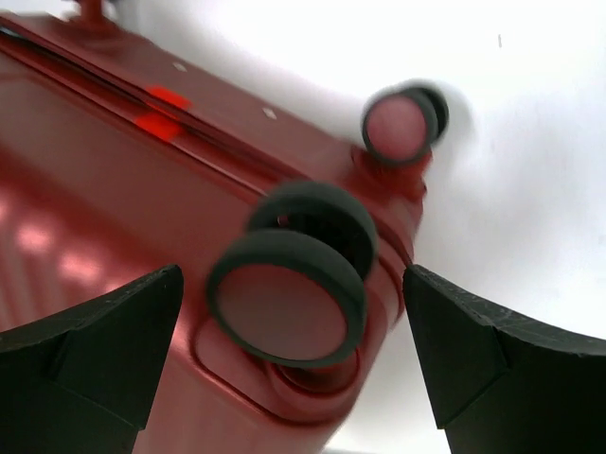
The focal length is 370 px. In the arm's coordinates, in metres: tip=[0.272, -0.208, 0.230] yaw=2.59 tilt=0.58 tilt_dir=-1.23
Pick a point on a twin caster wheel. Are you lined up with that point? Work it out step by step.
Twin caster wheel: pixel (287, 297)
Spot straight below the gripper: (291, 272)
Error right in the picture ≈ 0.003 m
Error up in the picture ≈ -0.005 m
Picture right, in the arm's axes = (cos(yaw), sin(yaw)) = (cos(2.59), sin(2.59)) = (-0.852, 0.524)
Picture up, in the arm's axes = (-sin(yaw), cos(yaw)) = (-0.524, -0.852)
Move = error right · picture right + error up · picture up = 0.003 · (-0.852, 0.524) + (-0.005) · (-0.524, -0.852) = (0.000, 0.006) m
Target = tip + move = (0.272, -0.208) + (0.000, 0.006) = (0.272, -0.202) m
Distance to move = √(0.000² + 0.006²) = 0.006 m
Lined up (within 0.02 m)? 0.006 < 0.02, so yes
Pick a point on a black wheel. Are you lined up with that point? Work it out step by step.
Black wheel: pixel (404, 120)
Spot straight below the gripper: (291, 272)
Error right in the picture ≈ 0.003 m
Error up in the picture ≈ 0.024 m
Picture right, in the arm's axes = (cos(yaw), sin(yaw)) = (cos(2.59), sin(2.59)) = (-0.852, 0.524)
Picture up, in the arm's axes = (-sin(yaw), cos(yaw)) = (-0.524, -0.852)
Move = error right · picture right + error up · picture up = 0.003 · (-0.852, 0.524) + 0.024 · (-0.524, -0.852) = (-0.015, -0.019) m
Target = tip + move = (0.272, -0.208) + (-0.015, -0.019) = (0.257, -0.227) m
Distance to move = √((-0.015)² + (-0.019)²) = 0.024 m
Lined up (within 0.02 m)? 0.024 ≥ 0.02, so no
